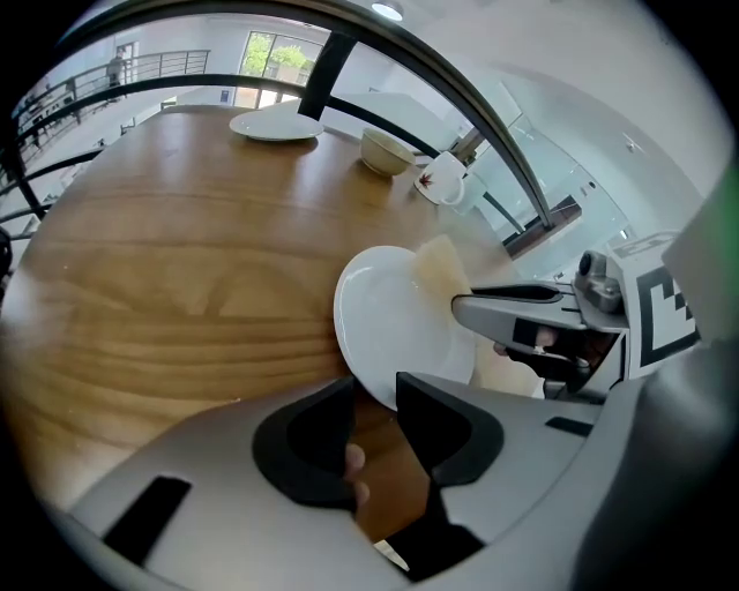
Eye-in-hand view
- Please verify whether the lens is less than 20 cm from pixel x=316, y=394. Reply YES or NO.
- YES.
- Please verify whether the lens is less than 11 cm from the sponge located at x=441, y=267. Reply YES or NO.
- NO.
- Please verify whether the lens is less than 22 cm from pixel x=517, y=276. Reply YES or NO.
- NO.
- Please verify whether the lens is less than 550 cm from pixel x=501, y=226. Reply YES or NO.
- YES.
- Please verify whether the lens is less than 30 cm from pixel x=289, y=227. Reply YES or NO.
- YES.
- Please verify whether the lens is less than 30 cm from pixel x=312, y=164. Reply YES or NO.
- YES.
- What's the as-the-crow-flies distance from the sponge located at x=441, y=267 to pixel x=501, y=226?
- The real-world distance between the sponge located at x=441, y=267 and pixel x=501, y=226 is approximately 381.9 cm.
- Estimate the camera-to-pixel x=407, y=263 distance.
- From the viewpoint of this photo, pixel x=407, y=263 is 16.6 cm away.
